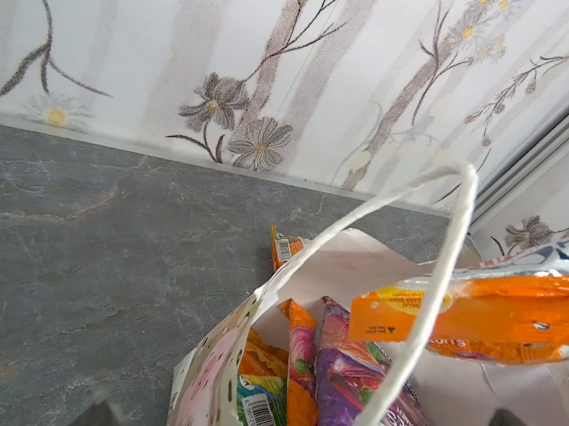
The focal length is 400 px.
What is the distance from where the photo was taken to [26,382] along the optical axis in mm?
338

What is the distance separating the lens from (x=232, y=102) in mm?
583

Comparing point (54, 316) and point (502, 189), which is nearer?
point (54, 316)

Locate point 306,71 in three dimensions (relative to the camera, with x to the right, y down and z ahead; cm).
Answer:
(3.4, -19.6, 58.0)

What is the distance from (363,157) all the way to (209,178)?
307mm

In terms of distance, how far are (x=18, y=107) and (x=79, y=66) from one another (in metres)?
0.09

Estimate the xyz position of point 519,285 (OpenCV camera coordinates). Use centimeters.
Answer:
(9.3, 2.6, 15.6)

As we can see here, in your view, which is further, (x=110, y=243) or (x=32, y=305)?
(x=110, y=243)

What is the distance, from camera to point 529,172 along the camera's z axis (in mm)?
862

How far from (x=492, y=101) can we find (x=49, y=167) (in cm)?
73.3

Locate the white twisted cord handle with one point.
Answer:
(447, 262)

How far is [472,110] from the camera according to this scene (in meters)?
0.74

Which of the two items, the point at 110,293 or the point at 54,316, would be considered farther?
the point at 110,293

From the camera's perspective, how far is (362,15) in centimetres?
54.1

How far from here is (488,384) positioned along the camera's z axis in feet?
0.94

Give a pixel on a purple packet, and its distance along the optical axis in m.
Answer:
(340, 411), 0.238 m

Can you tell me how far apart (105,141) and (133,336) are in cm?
26.0

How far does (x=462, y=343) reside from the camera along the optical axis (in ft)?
0.58

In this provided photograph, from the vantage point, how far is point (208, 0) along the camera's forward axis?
47.3 cm
